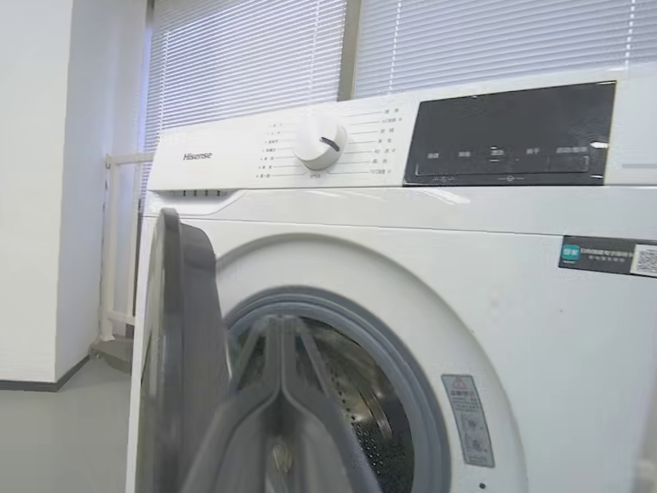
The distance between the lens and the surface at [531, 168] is 34.2 centimetres.
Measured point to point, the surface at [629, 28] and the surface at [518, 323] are 109.4 centimetres apart.
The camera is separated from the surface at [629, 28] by 107.3 centimetres.
